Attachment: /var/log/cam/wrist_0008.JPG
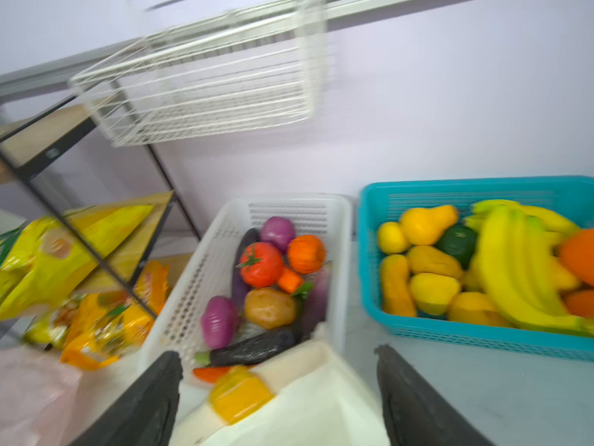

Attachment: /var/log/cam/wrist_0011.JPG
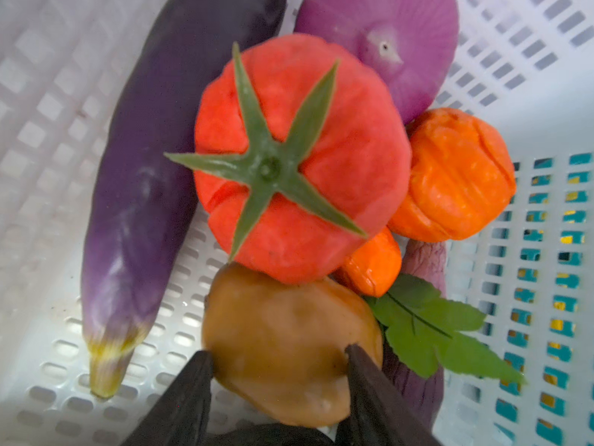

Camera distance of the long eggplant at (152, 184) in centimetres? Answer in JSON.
{"result_cm": 9.3}
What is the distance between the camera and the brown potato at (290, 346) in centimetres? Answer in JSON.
{"result_cm": 8.7}
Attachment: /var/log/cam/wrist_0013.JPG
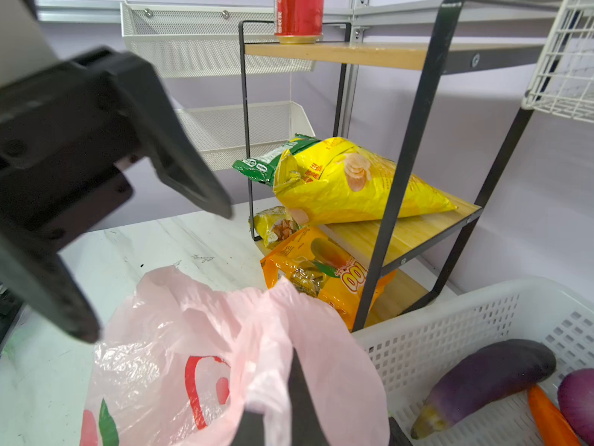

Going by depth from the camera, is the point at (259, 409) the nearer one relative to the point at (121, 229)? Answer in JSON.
{"result": true}
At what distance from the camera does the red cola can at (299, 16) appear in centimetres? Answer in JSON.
{"result_cm": 31.0}
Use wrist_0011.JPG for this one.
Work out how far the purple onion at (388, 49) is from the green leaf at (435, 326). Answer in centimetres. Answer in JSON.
{"result_cm": 11.8}
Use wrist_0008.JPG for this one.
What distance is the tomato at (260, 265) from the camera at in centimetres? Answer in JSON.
{"result_cm": 42.0}
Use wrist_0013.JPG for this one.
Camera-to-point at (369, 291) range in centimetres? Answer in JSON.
{"result_cm": 27.5}
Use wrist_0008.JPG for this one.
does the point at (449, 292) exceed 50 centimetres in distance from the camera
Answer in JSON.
{"result": false}
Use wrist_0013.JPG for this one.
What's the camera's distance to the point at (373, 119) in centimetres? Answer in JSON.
{"result_cm": 63.4}
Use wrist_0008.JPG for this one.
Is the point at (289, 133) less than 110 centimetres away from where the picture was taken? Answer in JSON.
{"result": true}
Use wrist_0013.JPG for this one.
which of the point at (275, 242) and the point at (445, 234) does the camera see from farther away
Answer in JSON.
{"result": "point at (275, 242)"}
